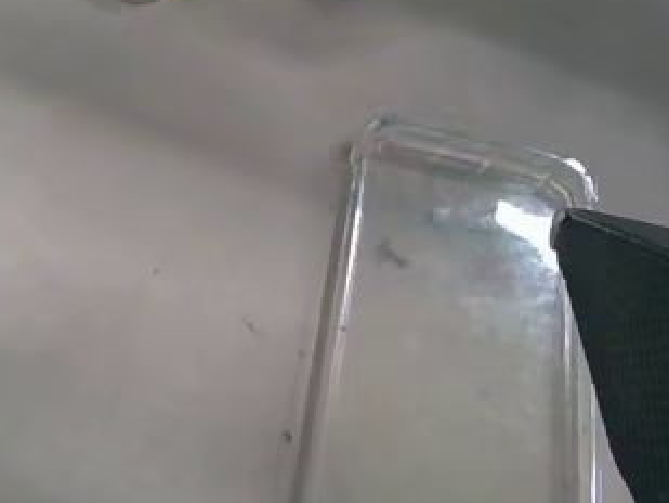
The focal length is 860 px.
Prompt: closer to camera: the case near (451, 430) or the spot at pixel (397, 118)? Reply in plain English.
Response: That's the case near (451, 430).

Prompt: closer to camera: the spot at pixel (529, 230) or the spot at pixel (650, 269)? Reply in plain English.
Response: That's the spot at pixel (650, 269).

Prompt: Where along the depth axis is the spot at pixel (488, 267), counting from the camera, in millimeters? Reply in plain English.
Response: I'd estimate 210 mm.

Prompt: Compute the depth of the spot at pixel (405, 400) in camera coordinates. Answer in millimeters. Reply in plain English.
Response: Maybe 187 mm.

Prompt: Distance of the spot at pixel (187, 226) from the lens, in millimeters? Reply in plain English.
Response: Depth: 197 mm.

